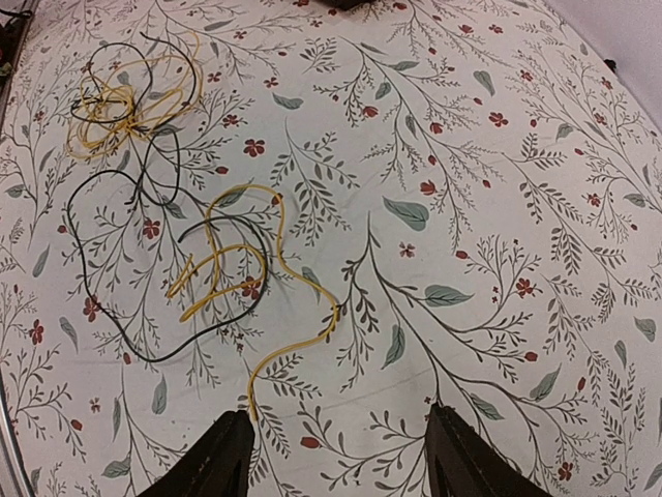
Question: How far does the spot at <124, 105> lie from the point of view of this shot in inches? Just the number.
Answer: 10.6

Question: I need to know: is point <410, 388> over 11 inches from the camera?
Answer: nope

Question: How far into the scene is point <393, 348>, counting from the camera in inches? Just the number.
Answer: 8.1

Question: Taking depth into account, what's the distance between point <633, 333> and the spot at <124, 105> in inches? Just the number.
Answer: 18.8

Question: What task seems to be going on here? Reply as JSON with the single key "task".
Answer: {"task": "untangling or picking up cords on a table"}

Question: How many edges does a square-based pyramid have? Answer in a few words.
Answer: Eight edges

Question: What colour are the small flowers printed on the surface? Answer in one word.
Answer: Red

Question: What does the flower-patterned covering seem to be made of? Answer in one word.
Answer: Fabric

